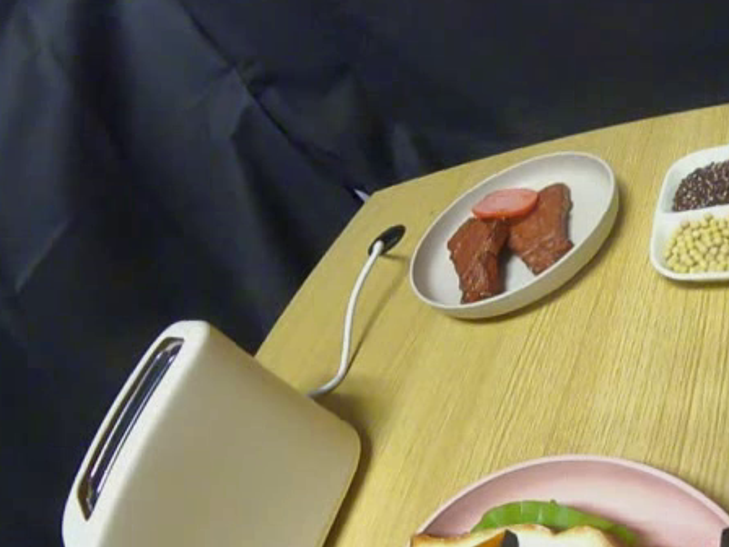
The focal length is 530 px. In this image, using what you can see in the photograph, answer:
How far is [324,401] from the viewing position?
50.6 centimetres

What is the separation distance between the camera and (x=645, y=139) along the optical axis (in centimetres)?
49.0

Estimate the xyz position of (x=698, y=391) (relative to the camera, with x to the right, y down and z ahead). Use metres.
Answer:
(0.179, 0.075, 0.243)

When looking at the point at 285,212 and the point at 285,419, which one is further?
the point at 285,212

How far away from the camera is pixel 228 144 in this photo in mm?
1067

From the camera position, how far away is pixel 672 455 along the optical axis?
0.23 metres

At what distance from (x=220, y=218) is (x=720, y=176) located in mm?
942

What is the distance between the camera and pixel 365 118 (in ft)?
3.33

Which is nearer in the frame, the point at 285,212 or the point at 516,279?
the point at 516,279

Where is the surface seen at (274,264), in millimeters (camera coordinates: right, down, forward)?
(-197, -24, 1139)

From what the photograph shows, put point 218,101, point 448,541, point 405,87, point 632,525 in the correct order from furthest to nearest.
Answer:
point 218,101
point 405,87
point 448,541
point 632,525

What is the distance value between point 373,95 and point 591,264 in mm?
679

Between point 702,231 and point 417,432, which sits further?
point 417,432

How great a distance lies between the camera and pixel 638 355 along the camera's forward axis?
29.3 cm

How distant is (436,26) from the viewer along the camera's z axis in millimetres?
725

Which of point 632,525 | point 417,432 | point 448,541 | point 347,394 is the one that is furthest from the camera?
point 347,394

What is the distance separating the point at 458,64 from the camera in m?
0.76

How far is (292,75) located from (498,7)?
0.48m

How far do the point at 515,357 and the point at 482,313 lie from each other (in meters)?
0.06

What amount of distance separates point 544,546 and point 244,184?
39.77 inches

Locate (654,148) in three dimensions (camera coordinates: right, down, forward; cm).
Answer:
(27.6, -15.1, 46.3)

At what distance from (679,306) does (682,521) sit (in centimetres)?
17.1

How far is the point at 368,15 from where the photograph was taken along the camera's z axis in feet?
2.55
